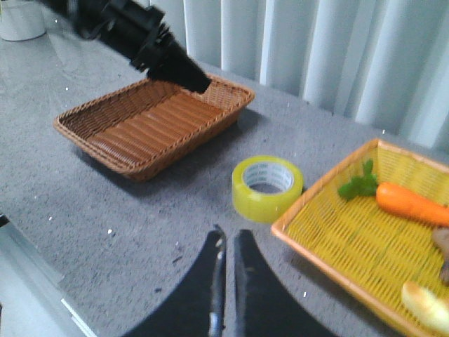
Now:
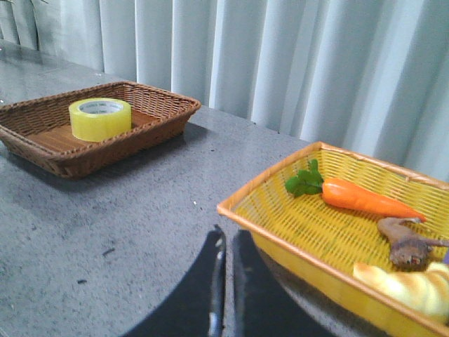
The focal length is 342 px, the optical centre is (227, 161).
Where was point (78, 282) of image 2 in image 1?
[155, 291]
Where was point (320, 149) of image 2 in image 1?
[377, 147]
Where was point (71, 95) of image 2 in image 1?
[131, 89]
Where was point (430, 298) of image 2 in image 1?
out of view
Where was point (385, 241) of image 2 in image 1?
[438, 252]
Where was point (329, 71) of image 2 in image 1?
[391, 51]
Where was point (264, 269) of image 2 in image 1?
on the gripper
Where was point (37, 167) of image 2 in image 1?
[108, 167]
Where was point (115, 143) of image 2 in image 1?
[176, 150]
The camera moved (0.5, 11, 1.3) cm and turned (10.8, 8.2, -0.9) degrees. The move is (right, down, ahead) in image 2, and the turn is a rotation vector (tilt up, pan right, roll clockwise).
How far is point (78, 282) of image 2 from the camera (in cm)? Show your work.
In image 1: (155, 291)
Lens distortion: small
With the camera's turn undone = (155, 291) rotated by (-10.8, -8.2, 0.9) degrees = (89, 378)
Parallax in y = 378 - 282 = 96 px
Pixels from centre = 378 - 161 = 217 px
Depth = (focal length * move down - pixels from centre * move ahead) / parallax = (342 * 11 - 217 * 1.3) / 96 = (3762 - 282.1) / 96 = 3479.9 / 96 = 36.2 cm
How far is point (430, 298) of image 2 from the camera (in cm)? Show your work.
In image 1: out of view, so can't triangulate
Depth: about 32.5 cm
